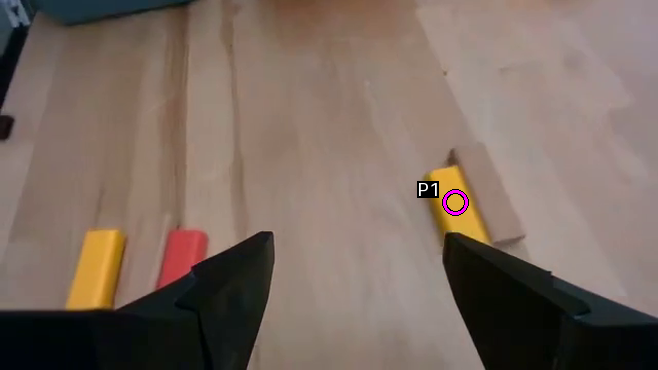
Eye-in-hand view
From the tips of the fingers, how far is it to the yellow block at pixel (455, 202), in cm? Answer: The separation between the fingertips and the yellow block at pixel (455, 202) measures 14.0 cm.
